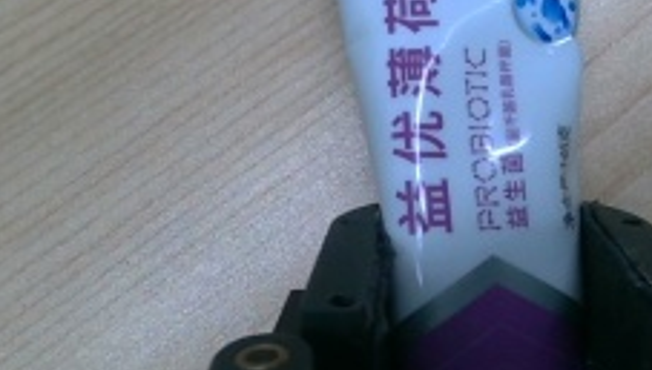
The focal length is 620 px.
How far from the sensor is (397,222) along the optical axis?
0.084 meters

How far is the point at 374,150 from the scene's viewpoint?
8.5cm

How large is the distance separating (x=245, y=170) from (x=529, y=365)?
0.202 feet

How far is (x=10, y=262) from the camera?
12.1 cm

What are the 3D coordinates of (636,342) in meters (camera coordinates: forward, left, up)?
(0.068, -0.036, -0.019)

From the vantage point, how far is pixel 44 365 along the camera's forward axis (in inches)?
4.67

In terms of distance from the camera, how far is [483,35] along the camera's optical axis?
0.082m

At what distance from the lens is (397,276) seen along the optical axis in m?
0.083

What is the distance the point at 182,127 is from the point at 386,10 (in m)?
0.049

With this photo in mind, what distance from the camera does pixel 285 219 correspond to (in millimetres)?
113

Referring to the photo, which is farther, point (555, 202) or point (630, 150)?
point (630, 150)

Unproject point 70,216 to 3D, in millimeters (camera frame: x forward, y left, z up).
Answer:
(120, 45, -6)

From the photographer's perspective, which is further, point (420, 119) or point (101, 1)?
point (101, 1)

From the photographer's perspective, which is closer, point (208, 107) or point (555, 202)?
point (555, 202)

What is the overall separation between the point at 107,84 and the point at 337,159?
0.044 metres

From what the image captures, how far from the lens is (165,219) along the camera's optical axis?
11.7 cm

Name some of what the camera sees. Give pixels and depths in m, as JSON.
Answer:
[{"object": "toothpaste tube", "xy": [478, 93], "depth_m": 0.082}]
